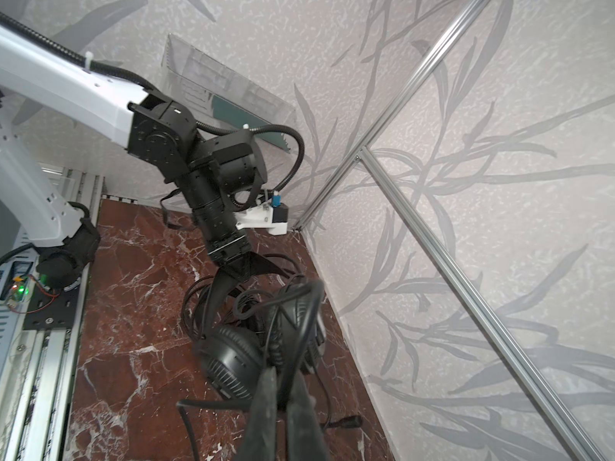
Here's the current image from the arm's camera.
The black headband located at (217,297) sits 397mm from the camera.
Point (273,388) sits 79mm from the camera.
Point (230,358) sits 271mm from the camera.
Point (206,166) sits 345mm from the camera.
Point (560,320) sits 564mm from the camera.
Point (510,239) sits 636mm from the camera.
In camera coordinates, point (367,428) has a depth of 712mm.
Point (561,231) appears at a camera distance of 580mm.
